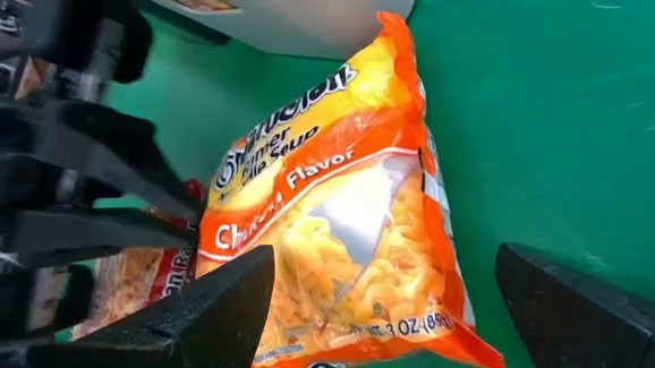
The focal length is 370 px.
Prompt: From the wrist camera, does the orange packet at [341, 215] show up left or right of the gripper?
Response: Left

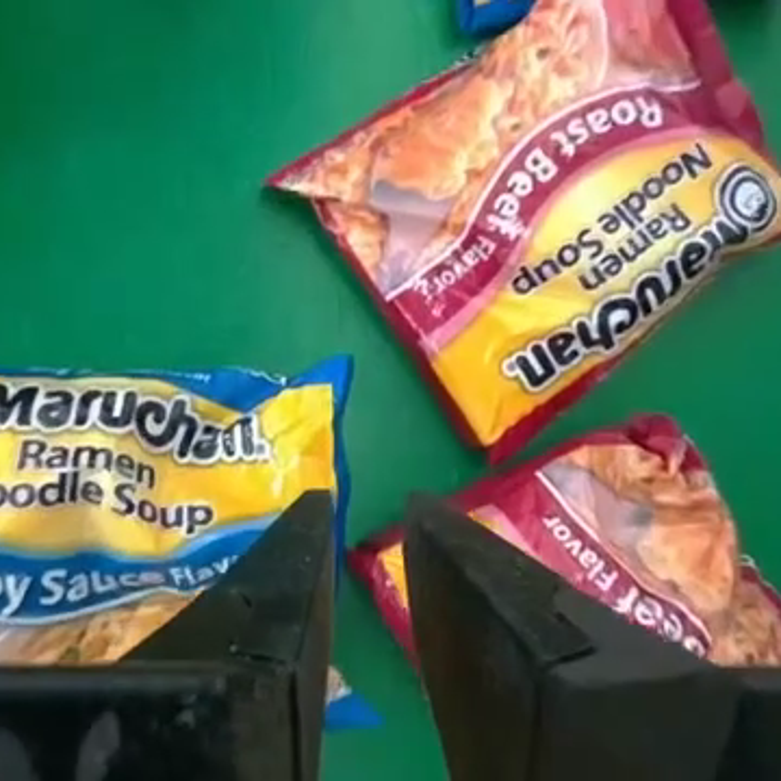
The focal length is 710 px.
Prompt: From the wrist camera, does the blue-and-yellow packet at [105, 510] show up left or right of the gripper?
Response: Left

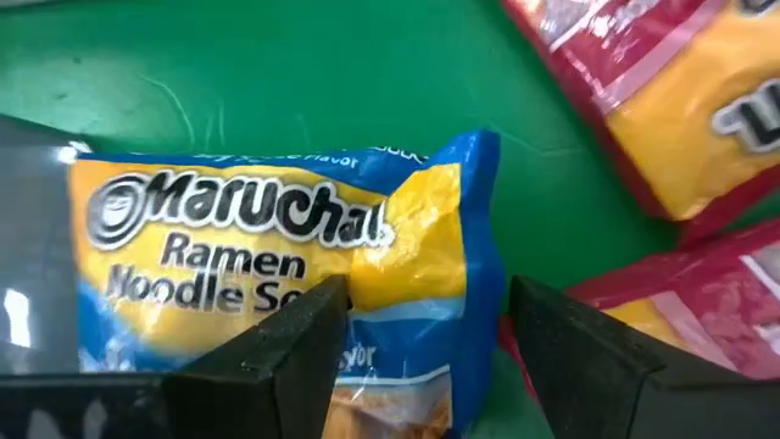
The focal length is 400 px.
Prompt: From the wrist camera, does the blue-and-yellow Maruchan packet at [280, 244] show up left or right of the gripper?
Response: Left

